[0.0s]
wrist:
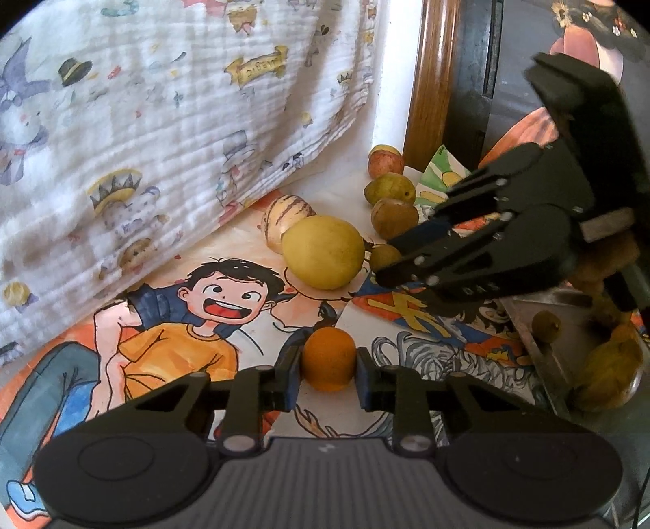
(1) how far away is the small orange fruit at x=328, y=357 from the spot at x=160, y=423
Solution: That's roughly 8.4 cm.
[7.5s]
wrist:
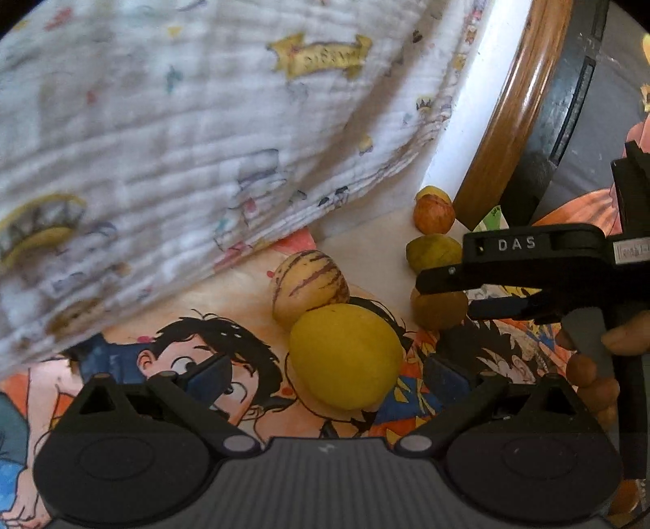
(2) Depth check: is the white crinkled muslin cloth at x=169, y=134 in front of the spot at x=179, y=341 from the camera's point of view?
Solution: yep
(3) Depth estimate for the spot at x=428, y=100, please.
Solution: The spot at x=428, y=100 sits about 23.8 cm away.
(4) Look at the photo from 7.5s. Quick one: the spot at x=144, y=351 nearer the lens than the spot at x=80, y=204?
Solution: nope
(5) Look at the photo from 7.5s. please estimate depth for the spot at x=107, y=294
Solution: Maybe 10.1 cm.
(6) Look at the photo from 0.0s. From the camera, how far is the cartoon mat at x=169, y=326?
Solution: It's about 17.7 cm away.
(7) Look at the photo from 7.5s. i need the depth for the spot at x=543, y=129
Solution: Somewhere near 49.9 cm.
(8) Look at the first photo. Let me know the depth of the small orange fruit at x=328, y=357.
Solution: It's about 13.4 cm away.
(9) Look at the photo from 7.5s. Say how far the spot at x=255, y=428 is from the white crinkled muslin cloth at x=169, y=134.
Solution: Roughly 13.5 cm.
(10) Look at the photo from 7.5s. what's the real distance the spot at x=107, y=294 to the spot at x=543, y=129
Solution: Roughly 80.2 cm in a straight line.
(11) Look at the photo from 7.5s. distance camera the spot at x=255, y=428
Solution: Roughly 13.5 cm from the viewpoint.
